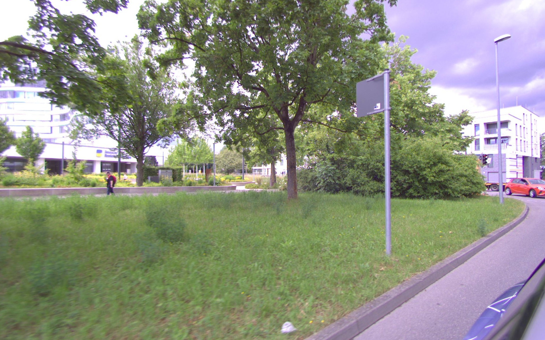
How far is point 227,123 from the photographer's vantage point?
15.0 m

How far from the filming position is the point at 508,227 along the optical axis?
748 centimetres

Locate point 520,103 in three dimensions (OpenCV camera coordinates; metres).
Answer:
(51.91, -13.42, 60.38)

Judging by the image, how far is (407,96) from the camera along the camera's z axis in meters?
20.7

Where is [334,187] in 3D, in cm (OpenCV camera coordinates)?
(402, 109, 1847)

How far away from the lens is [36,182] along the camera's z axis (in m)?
17.9

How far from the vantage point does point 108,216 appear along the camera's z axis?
25.3 feet

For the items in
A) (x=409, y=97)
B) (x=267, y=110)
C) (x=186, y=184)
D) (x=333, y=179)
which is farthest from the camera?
(x=186, y=184)

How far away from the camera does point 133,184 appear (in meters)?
22.5

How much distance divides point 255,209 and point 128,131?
15.7 m

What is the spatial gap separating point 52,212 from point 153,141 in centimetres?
1294

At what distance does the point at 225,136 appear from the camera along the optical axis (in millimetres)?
15129

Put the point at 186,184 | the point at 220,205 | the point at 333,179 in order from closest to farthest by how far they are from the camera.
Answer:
1. the point at 220,205
2. the point at 333,179
3. the point at 186,184

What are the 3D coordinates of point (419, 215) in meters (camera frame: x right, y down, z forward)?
(4.32, 1.29, 8.49)

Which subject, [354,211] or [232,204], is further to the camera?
[232,204]

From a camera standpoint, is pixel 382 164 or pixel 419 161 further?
pixel 382 164

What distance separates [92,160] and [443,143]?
2435 inches

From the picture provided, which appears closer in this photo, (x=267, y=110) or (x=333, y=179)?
(x=267, y=110)

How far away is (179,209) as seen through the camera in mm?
8759

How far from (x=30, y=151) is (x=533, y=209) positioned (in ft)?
134

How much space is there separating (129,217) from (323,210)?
5.62 m

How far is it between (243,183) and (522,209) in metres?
29.3

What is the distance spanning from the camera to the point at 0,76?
28.2 ft
